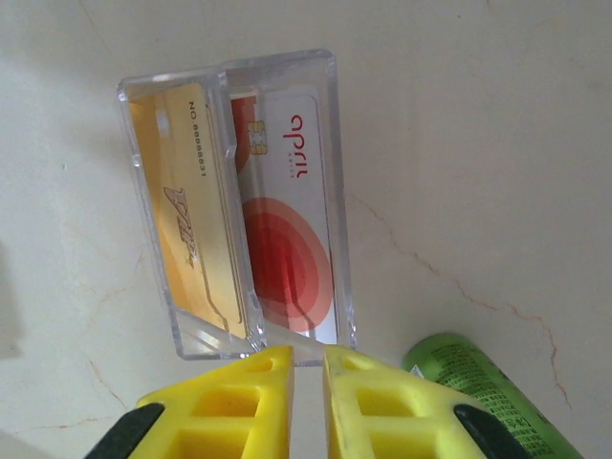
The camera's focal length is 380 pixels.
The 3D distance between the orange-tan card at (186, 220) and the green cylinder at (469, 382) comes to 14.1 cm.
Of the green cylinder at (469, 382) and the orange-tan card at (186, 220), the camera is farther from the green cylinder.
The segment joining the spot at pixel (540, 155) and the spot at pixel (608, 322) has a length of 11.1 cm.
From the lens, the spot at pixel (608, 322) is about 21.3 cm away.
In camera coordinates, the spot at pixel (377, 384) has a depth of 7.1 cm.
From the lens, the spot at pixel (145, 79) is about 15.6 cm away.
